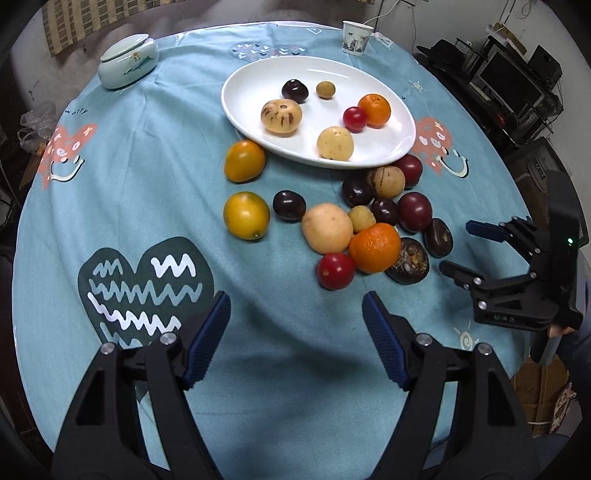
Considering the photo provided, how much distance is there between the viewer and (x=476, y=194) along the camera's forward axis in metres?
0.27

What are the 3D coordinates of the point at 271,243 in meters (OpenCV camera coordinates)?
(-0.021, 0.007, 0.197)

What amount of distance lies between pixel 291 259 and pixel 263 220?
4.2 centimetres

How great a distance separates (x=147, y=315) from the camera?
0.15 meters

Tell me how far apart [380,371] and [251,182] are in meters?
0.21

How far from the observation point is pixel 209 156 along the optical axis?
22.5 centimetres

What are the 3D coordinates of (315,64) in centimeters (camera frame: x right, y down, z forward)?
(3.2, -28.0, 29.7)

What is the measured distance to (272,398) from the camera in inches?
5.61

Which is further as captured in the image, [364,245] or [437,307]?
[437,307]

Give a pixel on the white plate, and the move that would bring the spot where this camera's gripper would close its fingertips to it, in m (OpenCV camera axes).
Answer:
(403, 122), offset (0.150, -0.191, 0.132)

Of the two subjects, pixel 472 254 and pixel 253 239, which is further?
pixel 472 254

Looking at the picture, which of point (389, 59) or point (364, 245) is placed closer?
point (364, 245)

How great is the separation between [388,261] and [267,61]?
0.33 metres

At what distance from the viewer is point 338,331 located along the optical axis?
171mm

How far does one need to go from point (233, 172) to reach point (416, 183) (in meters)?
0.20

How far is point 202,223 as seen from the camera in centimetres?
19.2

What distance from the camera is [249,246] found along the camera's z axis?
19.2 cm

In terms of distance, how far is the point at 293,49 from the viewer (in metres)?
0.36
